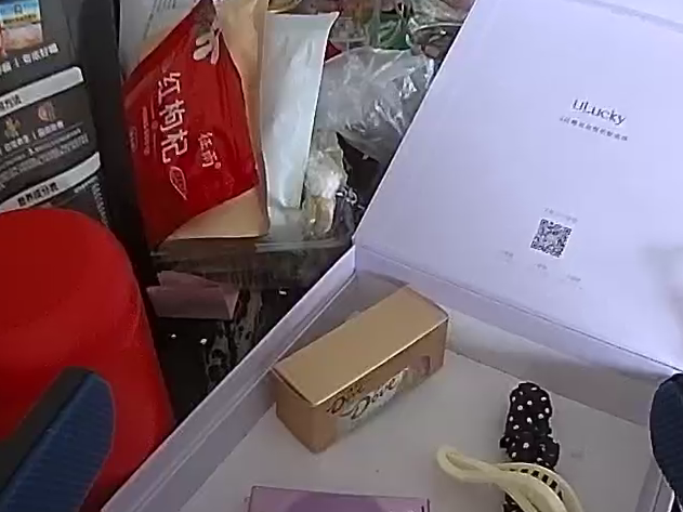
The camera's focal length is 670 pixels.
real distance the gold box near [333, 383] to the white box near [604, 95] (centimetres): 24
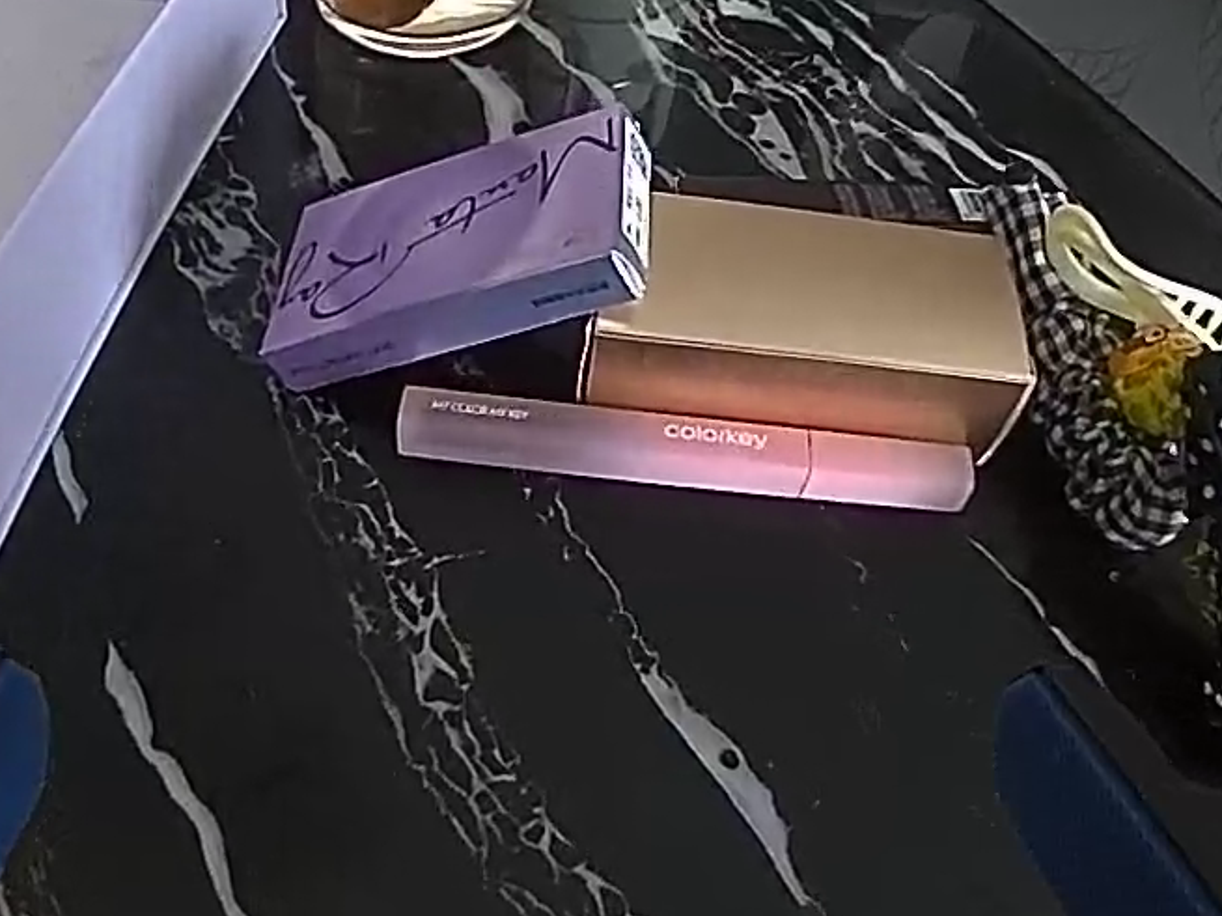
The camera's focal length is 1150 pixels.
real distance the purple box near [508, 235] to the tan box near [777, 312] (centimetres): 6
